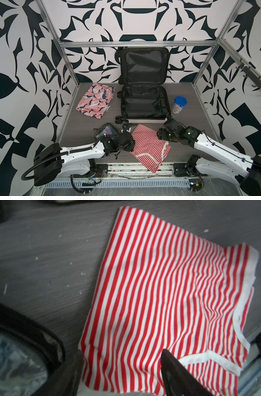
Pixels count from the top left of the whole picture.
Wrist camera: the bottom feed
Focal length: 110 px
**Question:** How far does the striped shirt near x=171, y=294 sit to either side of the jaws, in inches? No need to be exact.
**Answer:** Best guess: 3 inches to the right.

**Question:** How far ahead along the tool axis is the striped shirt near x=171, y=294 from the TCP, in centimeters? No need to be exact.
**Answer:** 8 centimeters from the fingertips.

